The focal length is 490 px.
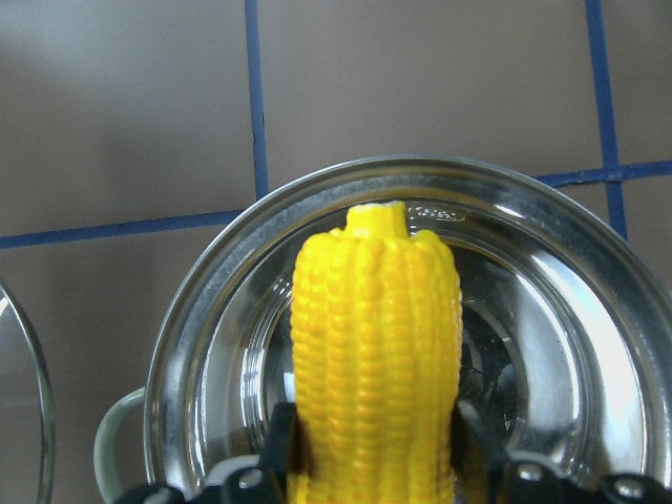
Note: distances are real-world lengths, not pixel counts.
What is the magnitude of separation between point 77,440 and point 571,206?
0.382 metres

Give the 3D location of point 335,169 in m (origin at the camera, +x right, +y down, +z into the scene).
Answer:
(-0.001, -0.039, 0.226)

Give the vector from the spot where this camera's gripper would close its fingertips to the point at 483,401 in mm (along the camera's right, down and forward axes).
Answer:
(74, 30, 128)

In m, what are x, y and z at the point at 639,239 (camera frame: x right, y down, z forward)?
(0.197, -0.009, 0.316)

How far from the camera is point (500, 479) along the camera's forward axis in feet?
0.386

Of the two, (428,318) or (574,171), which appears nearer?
(428,318)

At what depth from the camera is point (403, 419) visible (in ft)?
0.422

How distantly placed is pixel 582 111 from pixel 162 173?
308 mm

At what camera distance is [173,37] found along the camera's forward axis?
0.386 metres

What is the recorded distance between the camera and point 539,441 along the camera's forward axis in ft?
0.860

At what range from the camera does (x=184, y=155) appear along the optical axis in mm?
377

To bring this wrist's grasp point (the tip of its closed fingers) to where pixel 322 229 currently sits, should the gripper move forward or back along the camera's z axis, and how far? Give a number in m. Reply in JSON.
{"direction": "forward", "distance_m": 0.079}

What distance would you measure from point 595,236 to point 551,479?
0.127m

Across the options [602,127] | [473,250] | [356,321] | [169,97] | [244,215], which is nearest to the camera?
[356,321]

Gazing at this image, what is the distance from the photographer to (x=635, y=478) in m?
0.105

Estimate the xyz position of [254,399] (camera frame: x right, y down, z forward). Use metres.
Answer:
(-0.045, 0.080, 0.267)

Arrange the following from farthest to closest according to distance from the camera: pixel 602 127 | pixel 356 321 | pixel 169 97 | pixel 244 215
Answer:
1. pixel 169 97
2. pixel 602 127
3. pixel 244 215
4. pixel 356 321

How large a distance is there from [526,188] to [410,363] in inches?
4.85

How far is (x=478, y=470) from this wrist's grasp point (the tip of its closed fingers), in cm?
4.1

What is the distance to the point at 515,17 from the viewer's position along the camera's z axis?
340 millimetres

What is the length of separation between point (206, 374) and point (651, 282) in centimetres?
19.8

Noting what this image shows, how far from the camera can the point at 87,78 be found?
1.303ft

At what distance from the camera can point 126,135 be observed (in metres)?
0.387

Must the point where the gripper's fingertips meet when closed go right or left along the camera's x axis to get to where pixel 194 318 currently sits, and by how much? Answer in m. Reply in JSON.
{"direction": "left", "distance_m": 0.078}

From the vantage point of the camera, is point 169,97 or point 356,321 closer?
point 356,321

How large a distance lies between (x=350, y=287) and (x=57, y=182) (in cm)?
36.1

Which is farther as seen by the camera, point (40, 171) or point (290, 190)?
point (40, 171)
